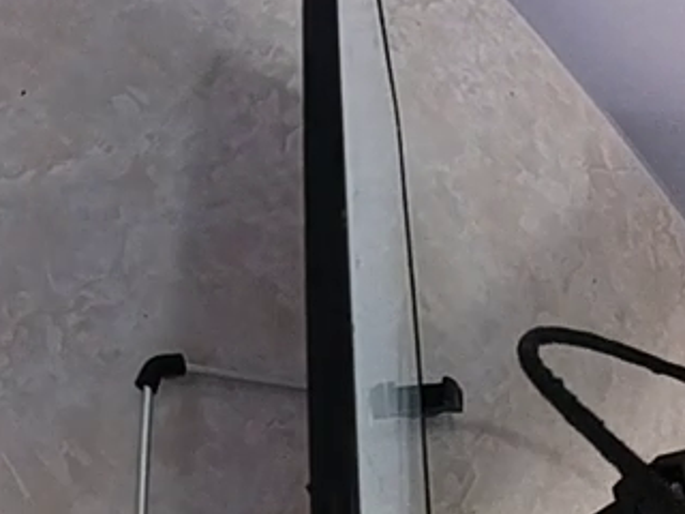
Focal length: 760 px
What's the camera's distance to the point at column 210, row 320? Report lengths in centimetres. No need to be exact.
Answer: 37
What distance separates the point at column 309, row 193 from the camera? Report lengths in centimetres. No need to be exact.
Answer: 10
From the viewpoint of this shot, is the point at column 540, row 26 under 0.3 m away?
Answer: No.
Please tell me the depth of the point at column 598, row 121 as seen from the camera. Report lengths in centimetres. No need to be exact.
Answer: 63
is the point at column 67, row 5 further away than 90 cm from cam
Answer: No.
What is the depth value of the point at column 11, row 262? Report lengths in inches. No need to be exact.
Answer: 13
